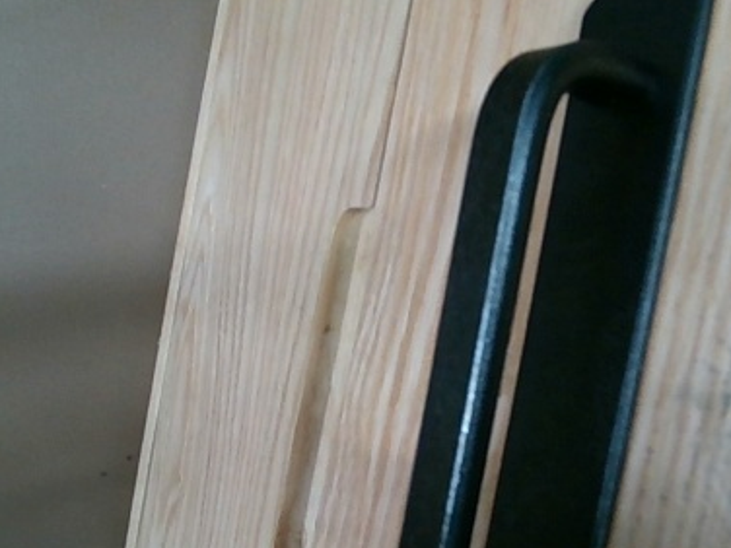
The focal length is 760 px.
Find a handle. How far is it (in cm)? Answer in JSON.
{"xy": [626, 76], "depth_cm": 13.5}
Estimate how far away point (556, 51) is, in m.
0.128
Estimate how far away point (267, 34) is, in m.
0.300
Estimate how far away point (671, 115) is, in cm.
13.6
